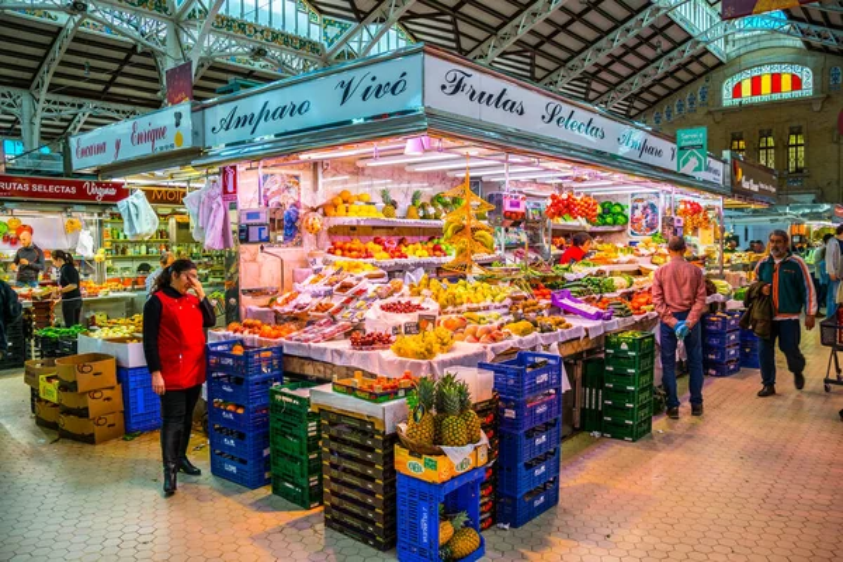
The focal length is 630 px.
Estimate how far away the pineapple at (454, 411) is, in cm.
331.6
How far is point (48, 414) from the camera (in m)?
6.26
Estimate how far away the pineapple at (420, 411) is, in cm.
337.3
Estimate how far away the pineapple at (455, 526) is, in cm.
339.5
